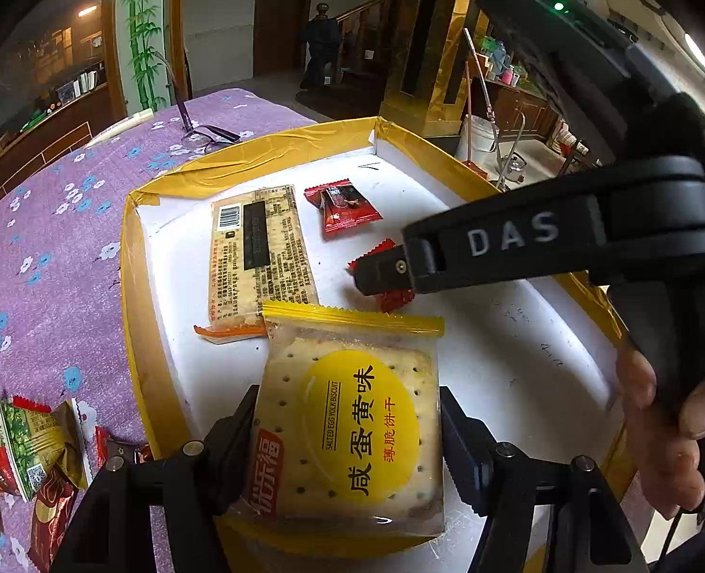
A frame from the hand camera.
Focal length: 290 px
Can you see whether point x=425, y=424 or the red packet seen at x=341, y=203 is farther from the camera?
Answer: red packet seen at x=341, y=203
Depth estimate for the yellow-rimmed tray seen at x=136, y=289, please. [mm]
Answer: 126
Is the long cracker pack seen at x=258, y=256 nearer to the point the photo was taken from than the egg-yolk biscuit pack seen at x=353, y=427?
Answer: No
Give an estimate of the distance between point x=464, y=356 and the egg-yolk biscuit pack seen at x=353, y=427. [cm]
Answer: 8.4
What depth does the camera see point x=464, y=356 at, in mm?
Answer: 147
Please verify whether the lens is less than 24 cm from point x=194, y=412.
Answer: Yes
